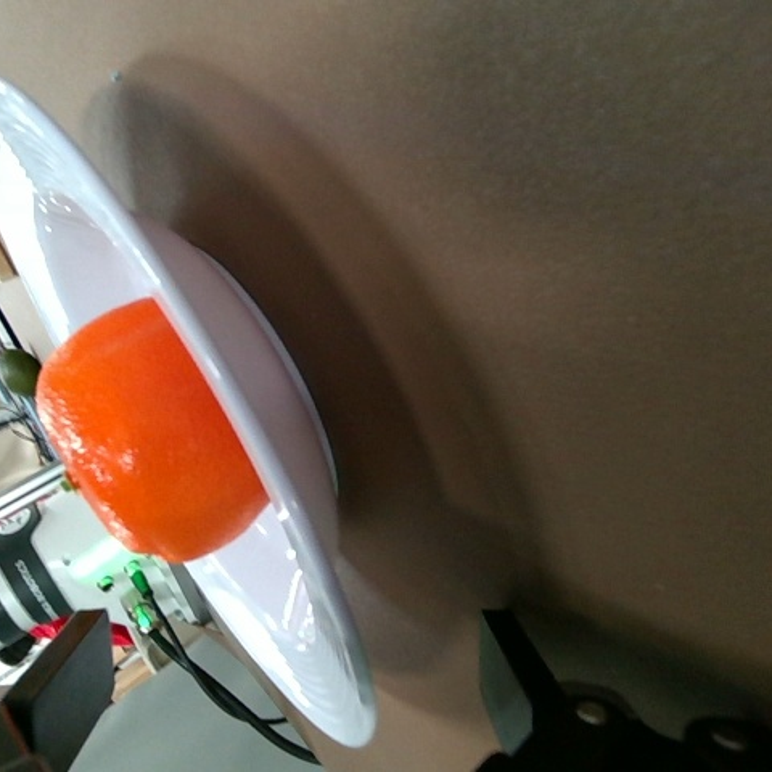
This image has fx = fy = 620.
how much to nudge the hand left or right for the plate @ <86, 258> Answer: Left by 7.7 centimetres.
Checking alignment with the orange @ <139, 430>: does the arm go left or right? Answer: Left.
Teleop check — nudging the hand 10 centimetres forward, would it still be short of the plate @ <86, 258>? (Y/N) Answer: N.
